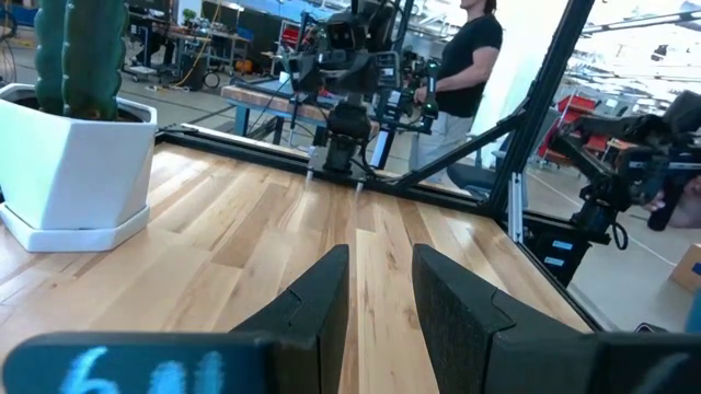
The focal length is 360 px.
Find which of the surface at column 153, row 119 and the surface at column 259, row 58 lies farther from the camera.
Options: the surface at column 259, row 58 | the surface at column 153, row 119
the surface at column 259, row 58
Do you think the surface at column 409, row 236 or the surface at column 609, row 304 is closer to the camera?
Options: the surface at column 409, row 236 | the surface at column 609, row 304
the surface at column 409, row 236
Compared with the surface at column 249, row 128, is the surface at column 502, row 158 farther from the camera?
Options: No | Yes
No
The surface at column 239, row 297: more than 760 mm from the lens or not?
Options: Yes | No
No
